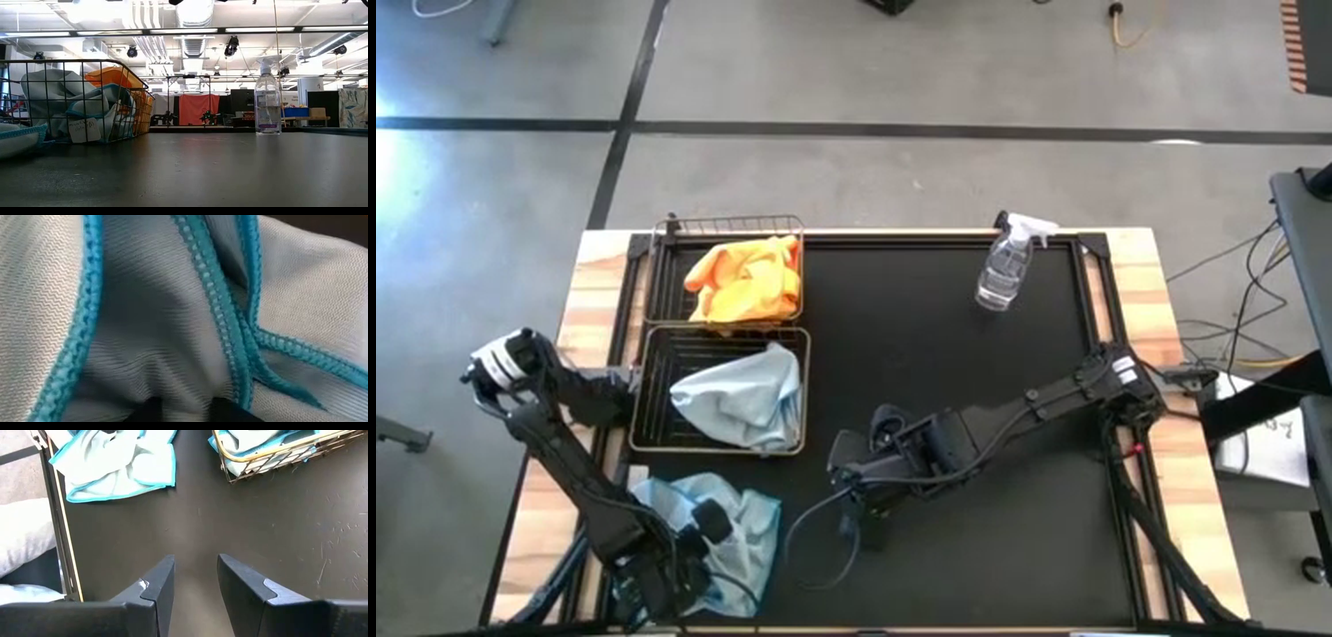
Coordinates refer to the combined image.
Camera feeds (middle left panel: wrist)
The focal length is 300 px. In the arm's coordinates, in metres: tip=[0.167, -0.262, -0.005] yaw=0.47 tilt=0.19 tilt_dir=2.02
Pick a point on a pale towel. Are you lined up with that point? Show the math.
Pale towel: pixel (180, 406)
Where the gripper would land: (187, 410)
Offset right in the picture: about -0.003 m
Offset up in the picture: about 0.003 m
Picture right, in the arm's axes = (cos(yaw), sin(yaw)) = (cos(0.47), sin(0.47)) = (0.892, 0.453)
Picture up, in the arm's axes = (-sin(yaw), cos(yaw)) = (-0.453, 0.892)
Move = offset right * picture right + offset up * picture up = -0.003 * (0.892, 0.453) + 0.003 * (-0.453, 0.892) = (-0.004, 0.001) m
New position = tip + move = (0.167, -0.262) + (-0.004, 0.001) = (0.163, -0.261) m
Distance to move = sqrt((-0.004)^2 + 0.001^2) = 0.004 m
Lined up (within 0.02 m)? 0.004 < 0.02, so yes
